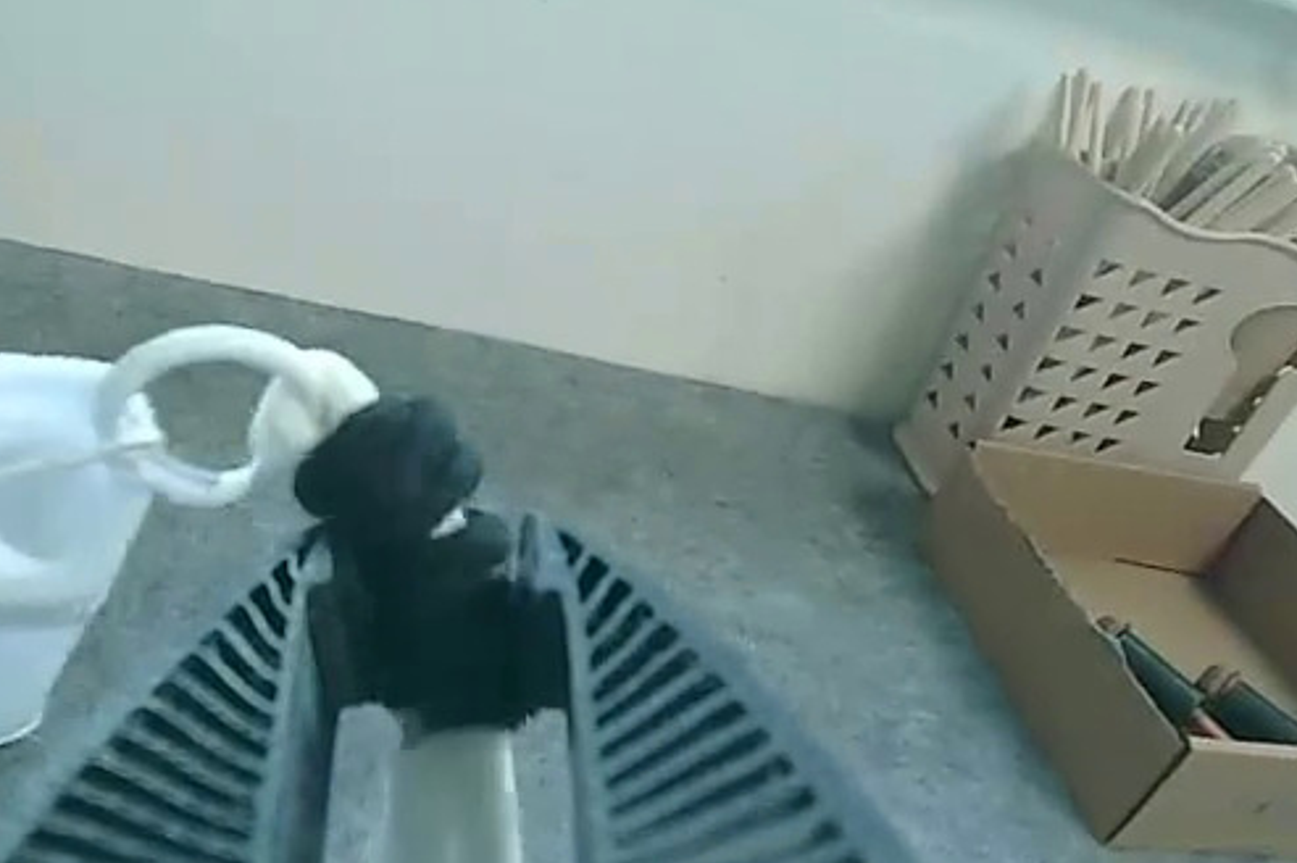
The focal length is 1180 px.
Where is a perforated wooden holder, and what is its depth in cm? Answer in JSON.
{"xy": [1111, 330], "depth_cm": 51.2}
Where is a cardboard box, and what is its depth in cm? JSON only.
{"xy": [1156, 567], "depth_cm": 53.0}
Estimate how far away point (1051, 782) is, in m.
0.39
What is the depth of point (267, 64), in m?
0.47
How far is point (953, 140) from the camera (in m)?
0.54
